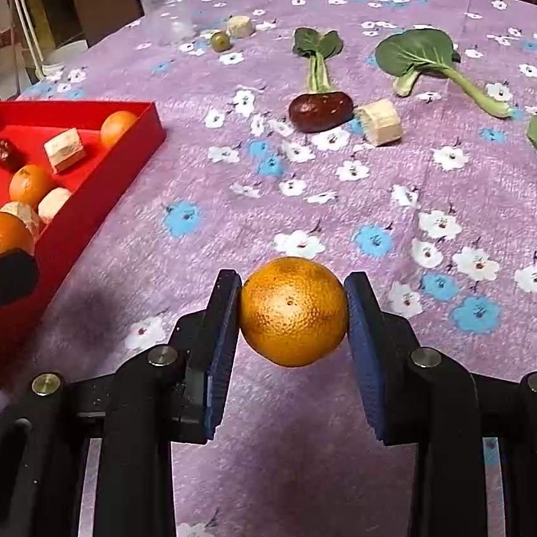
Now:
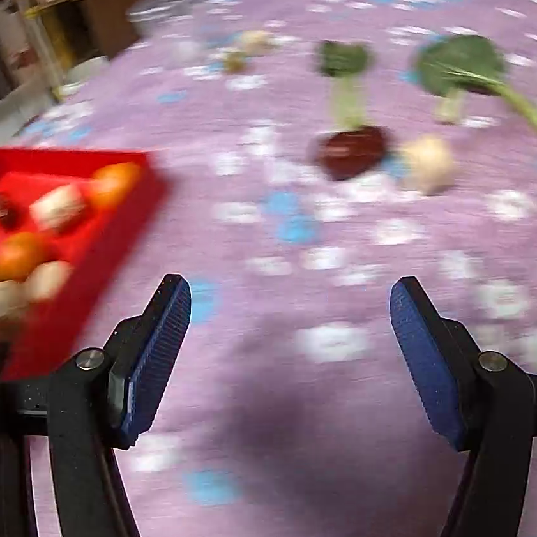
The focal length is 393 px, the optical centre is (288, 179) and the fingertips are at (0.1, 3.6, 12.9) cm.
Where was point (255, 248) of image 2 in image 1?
[234, 179]
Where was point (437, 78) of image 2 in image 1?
[397, 62]
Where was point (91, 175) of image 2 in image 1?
[91, 123]
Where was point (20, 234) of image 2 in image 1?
[27, 166]
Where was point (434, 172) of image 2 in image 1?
[388, 130]
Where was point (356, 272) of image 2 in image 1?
[318, 197]
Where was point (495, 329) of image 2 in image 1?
[433, 245]
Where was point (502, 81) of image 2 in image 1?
[453, 67]
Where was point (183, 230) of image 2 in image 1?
[173, 167]
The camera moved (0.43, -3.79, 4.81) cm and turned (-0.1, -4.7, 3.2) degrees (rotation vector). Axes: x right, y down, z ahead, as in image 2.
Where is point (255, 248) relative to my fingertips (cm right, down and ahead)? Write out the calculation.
Same point in image 1: (234, 179)
Lens distortion: small
With the camera's turn undone = (234, 179) rotated by (0.1, 4.7, -3.2) degrees = (267, 180)
Shift in y = 180 - 248 = -68 px
Pixels from centre = 180 - 179 = 1 px
Depth = (focal length * move down - pixels from centre * move ahead) / shift = (393 * (-3.79) - 1 * 4.81) / (-68) = (-1489.47 - 4.81) / (-68) = -1494.28 / (-68) = 22.0 cm
Right of the camera = (x - centre x) * depth / focal length = (255 - 288) * 22.0 / 393 = -1.8 cm
Down from the camera = (y - centre y) * depth / focal length = (248 - 179) * 22.0 / 393 = 3.9 cm
From the fingertips = (right, down, depth) - fingertips = (-1.8, 3.9, 22.0) - (0.1, 3.6, 12.9) = (-1.9, 0.3, 9.1) cm
Between the fingers? no
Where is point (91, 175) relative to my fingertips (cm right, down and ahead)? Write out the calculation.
Same point in image 1: (91, 123)
Lens distortion: too large to triangulate
Depth by eye ≈ 28.8 cm
Right of the camera ≈ -15.9 cm
Down from the camera ≈ -0.3 cm
From the fingertips = (right, down, depth) - fingertips = (-15.9, -0.3, 28.8) - (0.1, 3.6, 12.9) = (-16.0, -3.9, 15.9) cm
Between the fingers? no
